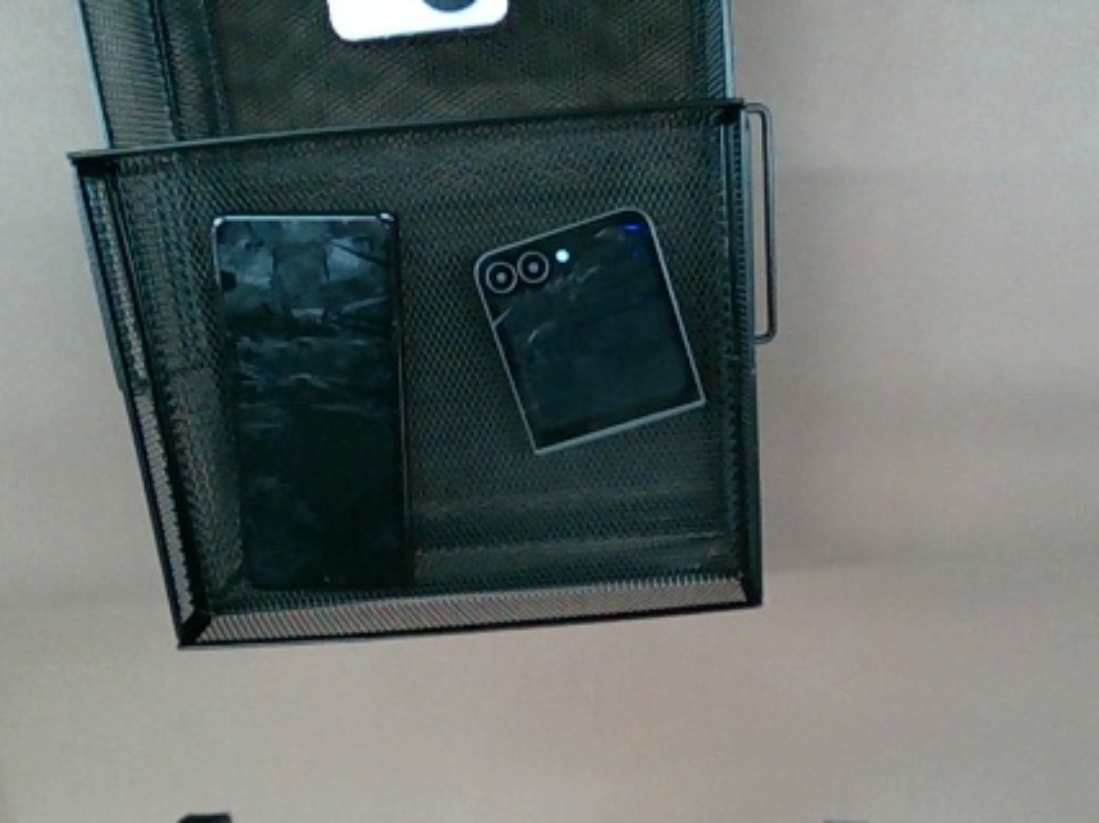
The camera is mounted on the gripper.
Which side of the image would the long black slab phone at column 310, row 402 move toward on its way to the small squarish black phone at column 590, row 327, the left or the right?
(a) right
(b) left
a
Is the long black slab phone at column 310, row 402 narrow enough to fit between gripper fingers that open to 3.3 cm?
(a) Yes
(b) No
b
Is the small squarish black phone at column 590, row 327 too wide to go between the gripper's fingers at their full opening of 18 cm?
(a) Yes
(b) No
b
